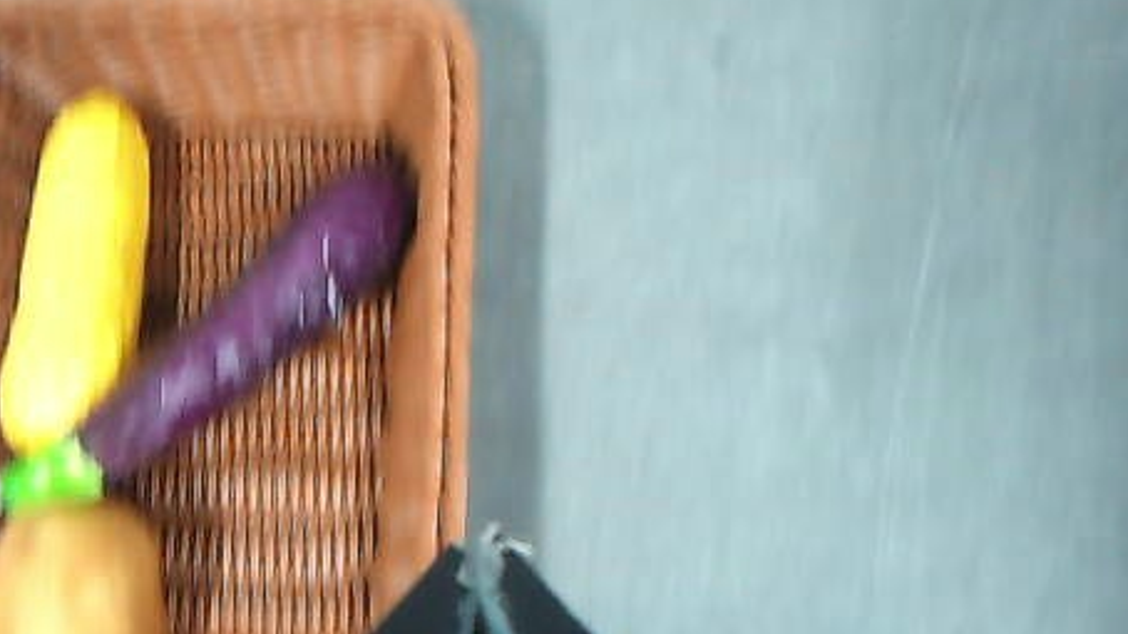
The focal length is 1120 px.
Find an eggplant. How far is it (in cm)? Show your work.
Position in the image: (341, 247)
Edges: (55, 499), (411, 185)
Apparent size = √((411 − 55)² + (499 − 185)²) = 475 px
Actual size ≈ 15.8 cm
Depth = focal length × actual size / apparent size = 1120 × 15.8 / 475 = 37.3 cm
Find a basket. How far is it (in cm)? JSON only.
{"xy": [309, 505], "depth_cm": 40.9}
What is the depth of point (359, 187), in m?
0.388
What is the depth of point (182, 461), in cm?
41.3
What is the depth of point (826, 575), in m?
0.398
